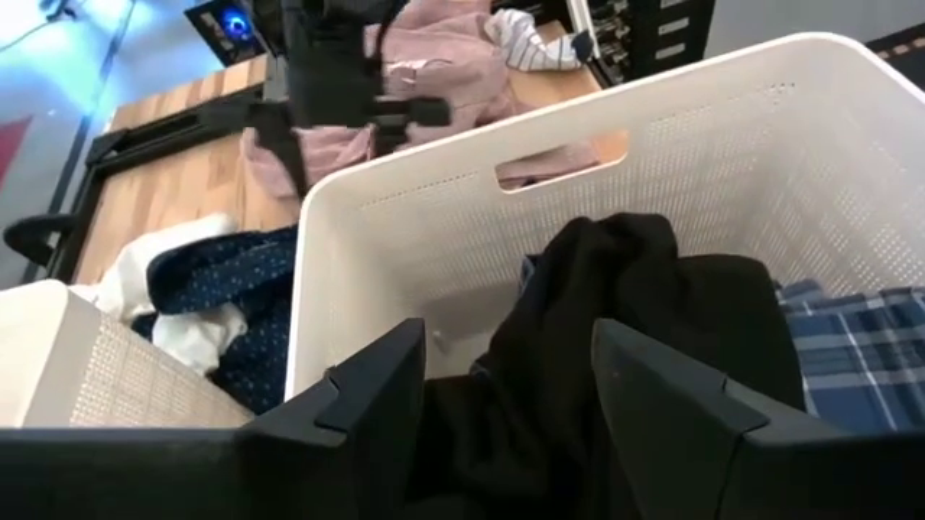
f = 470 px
L/R offset from the gripper to the black garment at (697, 311) ... right: 87mm
tool tip to the blue-white plaid shirt at (853, 340) ... 211mm
the black garment at (697, 311) approach depth from the fingertips ... 83mm
